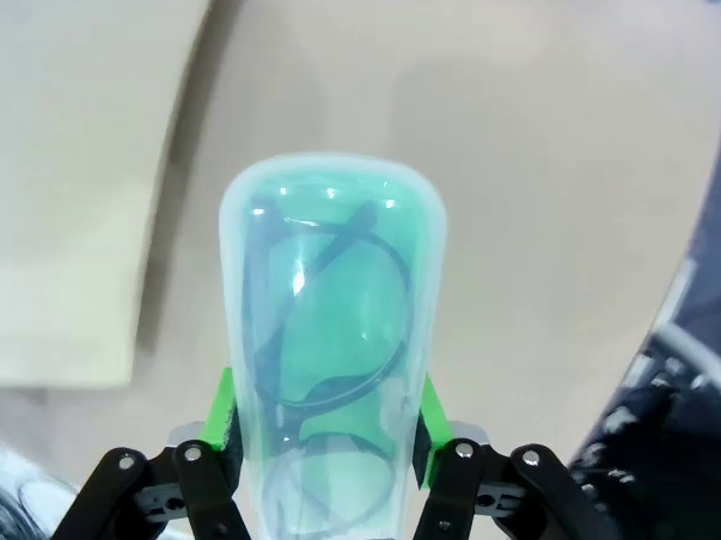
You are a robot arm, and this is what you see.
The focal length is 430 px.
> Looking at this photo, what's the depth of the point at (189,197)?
24.7 cm
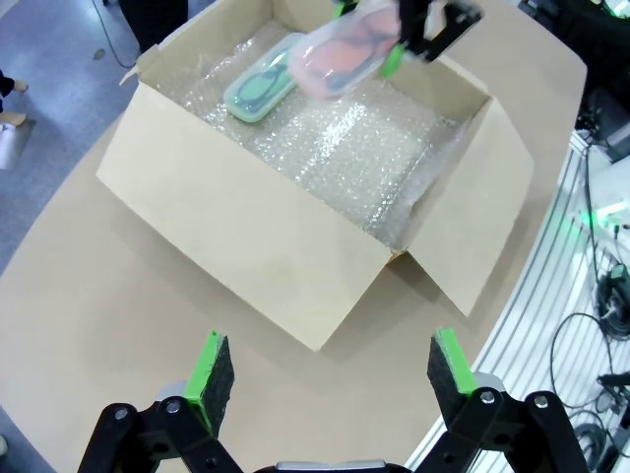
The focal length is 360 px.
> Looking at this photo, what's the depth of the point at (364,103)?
47.0 cm
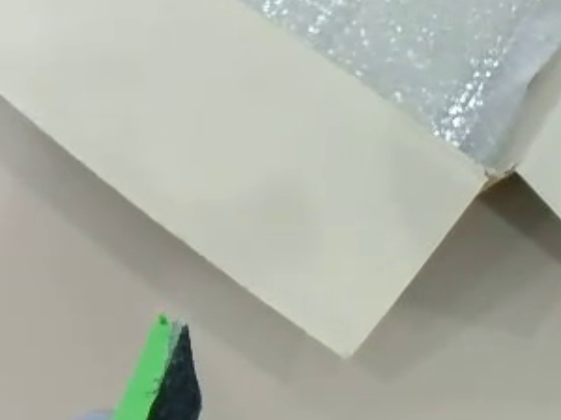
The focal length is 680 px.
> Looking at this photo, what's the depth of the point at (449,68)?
41.9 cm
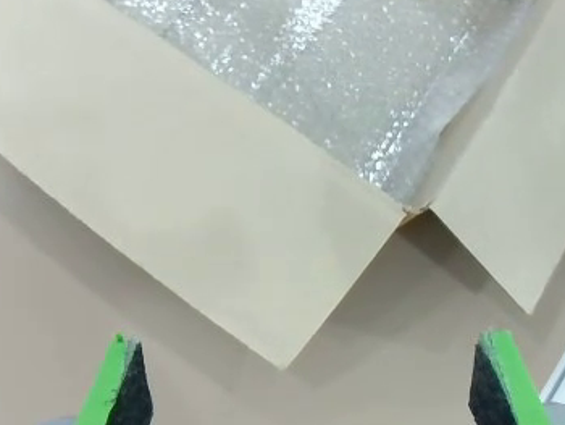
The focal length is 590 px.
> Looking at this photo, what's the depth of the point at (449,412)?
40.4 cm
